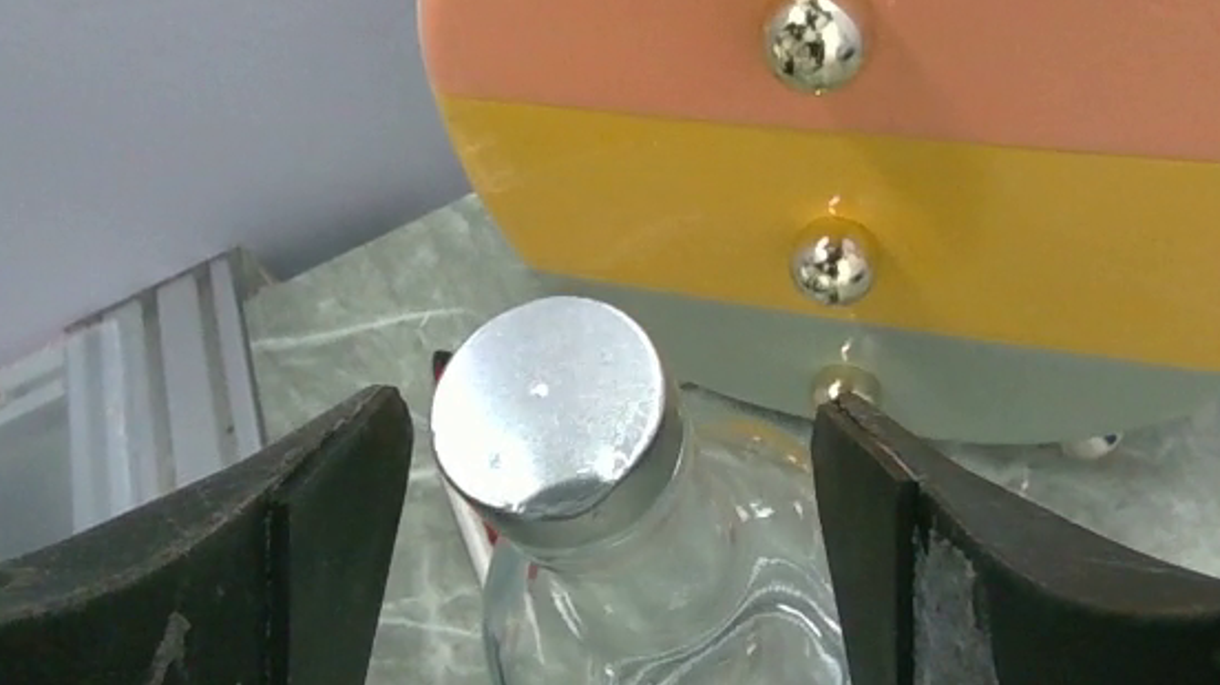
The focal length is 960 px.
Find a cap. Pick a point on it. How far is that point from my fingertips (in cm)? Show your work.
Where the fingertips would meet: pixel (610, 416), depth ≈ 14.9 cm
Cap: pixel (555, 420), depth ≈ 12.5 cm
Ahead = object depth - fingertip depth = 12.5 - 14.9 = -2.4 cm
Right of the fingertips ≈ -0.6 cm
Down from the fingertips ≈ -0.2 cm
Total distance = √(ahead² + right² + down²) = √((-2.4)² + (-0.6)² + (-0.2)²) = 2.5 cm
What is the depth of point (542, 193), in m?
0.27
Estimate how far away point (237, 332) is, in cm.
45.8
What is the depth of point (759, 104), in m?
0.22
